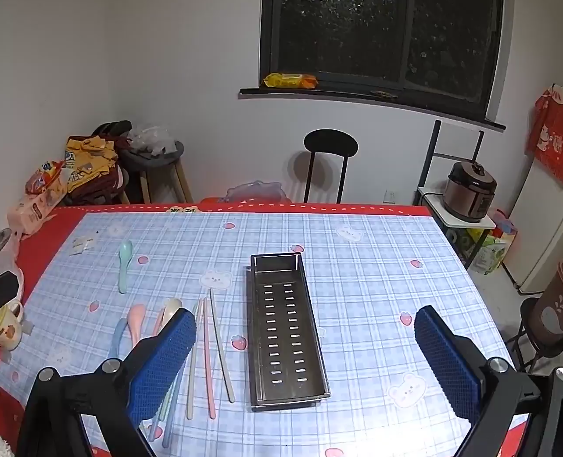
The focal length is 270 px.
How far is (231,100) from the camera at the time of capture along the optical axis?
1.23 metres

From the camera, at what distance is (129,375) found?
6.6 cm

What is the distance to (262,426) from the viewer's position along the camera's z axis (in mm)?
302

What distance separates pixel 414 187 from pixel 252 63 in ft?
3.87

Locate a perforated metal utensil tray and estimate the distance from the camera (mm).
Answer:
[288, 330], 433 mm

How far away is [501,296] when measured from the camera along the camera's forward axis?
1308 mm

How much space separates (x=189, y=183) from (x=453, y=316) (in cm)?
143.6

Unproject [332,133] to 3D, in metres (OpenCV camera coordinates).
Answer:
(0.225, -0.433, 1.153)

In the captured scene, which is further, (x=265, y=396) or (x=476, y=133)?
(x=476, y=133)

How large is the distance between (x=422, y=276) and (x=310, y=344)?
29.4 centimetres

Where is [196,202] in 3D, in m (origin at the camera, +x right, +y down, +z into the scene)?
(-0.510, -0.156, 1.564)

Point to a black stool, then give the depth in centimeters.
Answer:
(330, 144), 118.4 centimeters

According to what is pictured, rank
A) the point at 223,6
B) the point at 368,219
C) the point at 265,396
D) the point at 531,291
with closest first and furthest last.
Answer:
1. the point at 265,396
2. the point at 368,219
3. the point at 223,6
4. the point at 531,291

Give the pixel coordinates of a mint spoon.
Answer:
(125, 265)

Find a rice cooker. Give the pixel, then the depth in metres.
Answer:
(471,197), 1.108 metres

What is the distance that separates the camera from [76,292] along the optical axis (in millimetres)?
469

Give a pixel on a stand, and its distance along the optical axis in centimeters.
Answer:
[460,215], 120.8 centimeters

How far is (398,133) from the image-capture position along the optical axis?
1.31 m

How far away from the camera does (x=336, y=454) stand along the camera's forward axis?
0.26 meters

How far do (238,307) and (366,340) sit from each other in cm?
23.3

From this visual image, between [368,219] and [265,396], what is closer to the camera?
[265,396]

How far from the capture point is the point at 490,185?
1.05 metres
